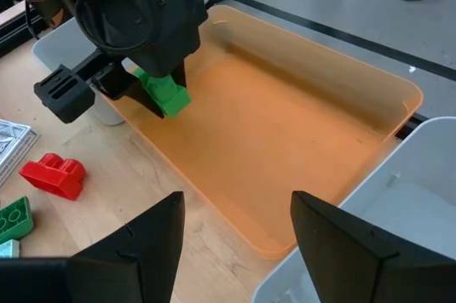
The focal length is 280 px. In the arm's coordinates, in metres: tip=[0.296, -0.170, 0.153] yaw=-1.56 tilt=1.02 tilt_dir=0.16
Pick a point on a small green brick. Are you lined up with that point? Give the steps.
Small green brick: pixel (8, 225)
Going straight down, the gripper lands at: (265, 281)
Error right in the picture: about -0.256 m
Error up in the picture: about 0.058 m
Picture right, in the arm's axes = (cos(yaw), sin(yaw)) = (cos(-1.56), sin(-1.56)) = (0.011, -1.000)
Picture up, in the arm's axes = (-sin(yaw), cos(yaw)) = (1.000, 0.011)
Move = error right * picture right + error up * picture up = -0.256 * (0.011, -1.000) + 0.058 * (1.000, 0.011) = (0.055, 0.257) m
Goal = tip + move = (0.296, -0.170) + (0.055, 0.257) = (0.351, 0.087) m
Distance to move = sqrt(0.055^2 + 0.257^2) = 0.263 m
Lined up (within 0.02 m)? 0.263 >= 0.02, so no
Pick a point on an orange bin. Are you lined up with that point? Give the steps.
Orange bin: pixel (296, 113)
Going straight down, the gripper lands at: (265, 281)
Error right in the picture: about 0.053 m
Error up in the picture: about 0.167 m
Picture right, in the arm's axes = (cos(yaw), sin(yaw)) = (cos(-1.56), sin(-1.56)) = (0.011, -1.000)
Picture up, in the arm's axes = (-sin(yaw), cos(yaw)) = (1.000, 0.011)
Move = error right * picture right + error up * picture up = 0.053 * (0.011, -1.000) + 0.167 * (1.000, 0.011) = (0.168, -0.051) m
Goal = tip + move = (0.296, -0.170) + (0.168, -0.051) = (0.464, -0.221) m
Distance to move = sqrt(0.168^2 + (-0.051)^2) = 0.176 m
Lined up (within 0.02 m)? 0.176 >= 0.02, so no
